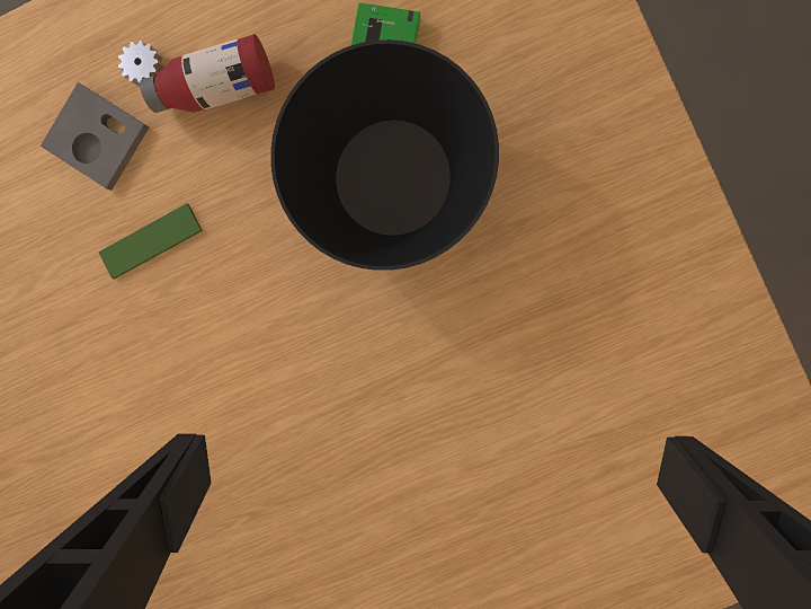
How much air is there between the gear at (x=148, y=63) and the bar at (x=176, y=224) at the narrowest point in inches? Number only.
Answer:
4.7
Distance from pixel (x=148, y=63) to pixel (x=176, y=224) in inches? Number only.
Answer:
6.0
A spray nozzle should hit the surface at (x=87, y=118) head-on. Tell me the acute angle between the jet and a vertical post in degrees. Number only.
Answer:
0
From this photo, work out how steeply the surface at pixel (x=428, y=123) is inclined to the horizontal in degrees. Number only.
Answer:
54
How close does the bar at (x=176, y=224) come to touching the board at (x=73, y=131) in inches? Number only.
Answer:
1.9
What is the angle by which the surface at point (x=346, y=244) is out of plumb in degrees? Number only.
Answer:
25
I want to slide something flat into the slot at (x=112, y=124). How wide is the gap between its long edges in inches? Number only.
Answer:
0.4
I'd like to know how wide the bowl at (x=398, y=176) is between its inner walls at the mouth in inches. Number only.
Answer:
6.8
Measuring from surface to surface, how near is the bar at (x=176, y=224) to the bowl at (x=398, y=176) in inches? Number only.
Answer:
4.6
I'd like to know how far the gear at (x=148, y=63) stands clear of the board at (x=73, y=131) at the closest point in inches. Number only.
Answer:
1.1
